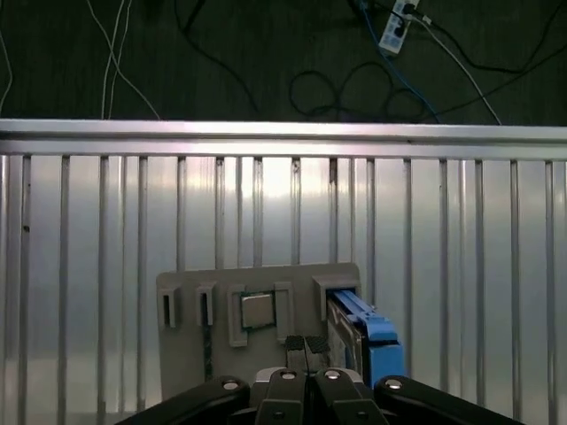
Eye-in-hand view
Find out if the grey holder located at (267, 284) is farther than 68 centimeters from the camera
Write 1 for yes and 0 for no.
0

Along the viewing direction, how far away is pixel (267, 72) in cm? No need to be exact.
123 centimeters

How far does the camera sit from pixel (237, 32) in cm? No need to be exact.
123 centimeters

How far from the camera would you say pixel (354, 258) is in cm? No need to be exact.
37 centimeters

